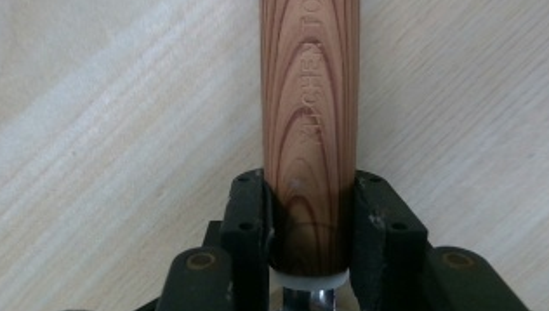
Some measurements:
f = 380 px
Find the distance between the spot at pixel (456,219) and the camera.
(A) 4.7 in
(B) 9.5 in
A
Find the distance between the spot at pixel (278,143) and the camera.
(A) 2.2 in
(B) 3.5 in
B
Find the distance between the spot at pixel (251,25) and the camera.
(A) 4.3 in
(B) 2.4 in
A
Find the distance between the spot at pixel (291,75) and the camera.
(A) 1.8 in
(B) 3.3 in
B
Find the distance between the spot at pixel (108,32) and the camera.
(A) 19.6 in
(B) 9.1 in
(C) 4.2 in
C
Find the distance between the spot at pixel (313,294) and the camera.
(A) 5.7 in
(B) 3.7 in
B
